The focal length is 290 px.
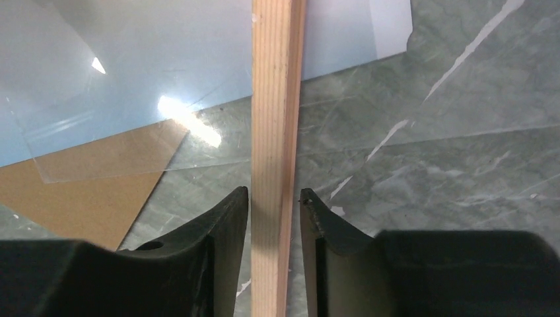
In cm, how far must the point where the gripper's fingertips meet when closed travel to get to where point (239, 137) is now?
3.5

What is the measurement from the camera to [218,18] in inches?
5.13

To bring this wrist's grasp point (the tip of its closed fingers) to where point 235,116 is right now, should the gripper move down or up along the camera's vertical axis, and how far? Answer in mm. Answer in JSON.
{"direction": "up", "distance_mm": 40}

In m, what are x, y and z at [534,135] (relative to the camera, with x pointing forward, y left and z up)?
(0.142, -0.125, 0.011)

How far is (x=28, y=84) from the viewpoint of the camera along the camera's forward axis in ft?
0.487

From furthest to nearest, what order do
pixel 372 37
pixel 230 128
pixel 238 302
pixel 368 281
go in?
1. pixel 238 302
2. pixel 230 128
3. pixel 372 37
4. pixel 368 281

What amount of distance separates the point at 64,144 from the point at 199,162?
0.254ft

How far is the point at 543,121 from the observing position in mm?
139

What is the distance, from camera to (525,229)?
162 mm

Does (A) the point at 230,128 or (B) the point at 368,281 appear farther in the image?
(A) the point at 230,128

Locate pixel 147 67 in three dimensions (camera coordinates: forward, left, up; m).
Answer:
(0.141, 0.068, 0.044)

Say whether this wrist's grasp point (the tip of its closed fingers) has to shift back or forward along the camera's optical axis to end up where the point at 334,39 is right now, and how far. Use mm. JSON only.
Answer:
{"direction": "back", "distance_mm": 20}

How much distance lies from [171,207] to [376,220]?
124 millimetres

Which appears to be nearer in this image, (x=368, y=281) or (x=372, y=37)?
(x=368, y=281)

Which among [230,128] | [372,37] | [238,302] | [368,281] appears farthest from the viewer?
[238,302]

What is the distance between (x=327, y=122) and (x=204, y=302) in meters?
0.102

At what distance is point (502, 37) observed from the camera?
0.417 feet

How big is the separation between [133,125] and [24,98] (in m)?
0.059

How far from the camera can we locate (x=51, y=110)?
0.153 m

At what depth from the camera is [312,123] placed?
14.8cm

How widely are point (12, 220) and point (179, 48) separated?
0.170 meters

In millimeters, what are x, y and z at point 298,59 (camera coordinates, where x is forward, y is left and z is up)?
(129, -6, 44)

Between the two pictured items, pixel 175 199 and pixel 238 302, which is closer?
pixel 175 199

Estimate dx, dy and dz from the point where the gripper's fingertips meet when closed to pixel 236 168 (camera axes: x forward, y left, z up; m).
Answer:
(0.012, 0.022, 0.013)

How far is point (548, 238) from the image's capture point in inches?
6.43

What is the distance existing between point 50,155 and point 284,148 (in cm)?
13.9

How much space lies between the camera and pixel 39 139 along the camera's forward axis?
160mm
